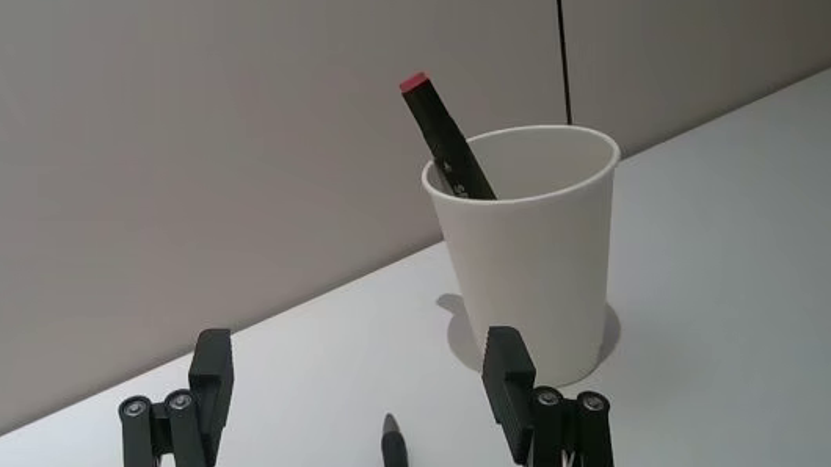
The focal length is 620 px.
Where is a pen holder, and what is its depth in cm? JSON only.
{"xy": [529, 249], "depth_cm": 26.5}
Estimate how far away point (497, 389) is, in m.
0.165
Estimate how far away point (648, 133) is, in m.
0.529
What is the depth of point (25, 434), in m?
0.378
